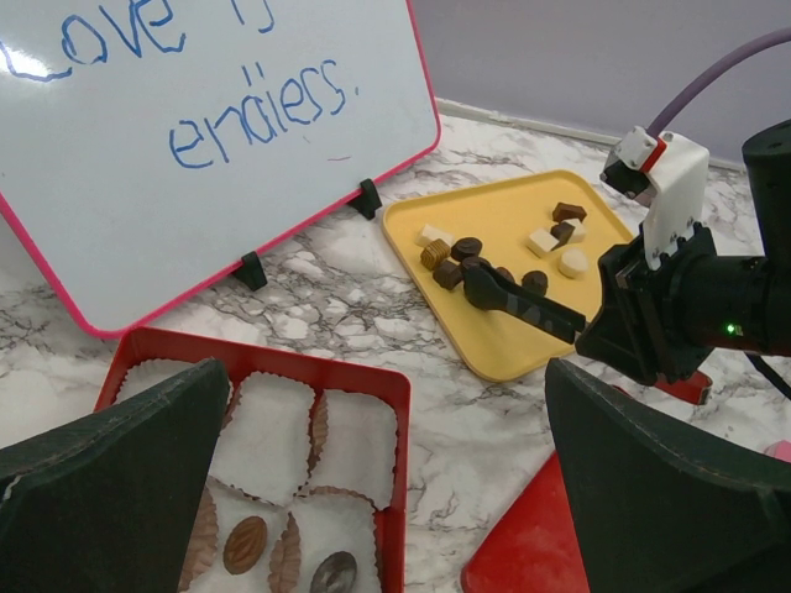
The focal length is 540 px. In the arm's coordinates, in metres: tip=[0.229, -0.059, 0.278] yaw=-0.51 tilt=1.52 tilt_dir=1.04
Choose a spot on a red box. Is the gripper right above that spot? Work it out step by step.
Red box: at (145, 345)
Going straight down, the gripper lands at: (286, 560)
Gap right in the picture ≈ -0.117 m
Gap up in the picture ≈ 0.128 m
Picture right, in the arm's axes = (cos(yaw), sin(yaw)) = (cos(-0.51), sin(-0.51)) = (0.873, -0.488)
Picture up, in the arm's axes = (-sin(yaw), cos(yaw)) = (0.488, 0.873)
Move = gap right · picture right + gap up · picture up = -0.117 · (0.873, -0.488) + 0.128 · (0.488, 0.873) = (-0.040, 0.169) m
Goal = tip + move = (0.229, -0.059) + (-0.040, 0.169) = (0.189, 0.110) m
Length of the move = √((-0.040)² + 0.169²) = 0.174 m
Lined up (within 0.02 m)? 0.174 ≥ 0.02, so no
